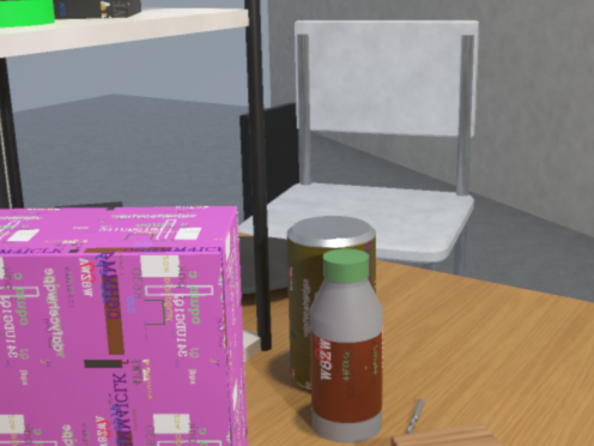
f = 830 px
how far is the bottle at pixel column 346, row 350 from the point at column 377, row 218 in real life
122.5 cm.
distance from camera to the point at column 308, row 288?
60.1 cm.
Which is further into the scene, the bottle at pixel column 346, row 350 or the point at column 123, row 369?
The bottle at pixel column 346, row 350.
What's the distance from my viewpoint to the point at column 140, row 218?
35.7 cm.
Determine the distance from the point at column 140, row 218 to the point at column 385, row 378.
34.3 cm.
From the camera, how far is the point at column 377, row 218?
175.5 cm.
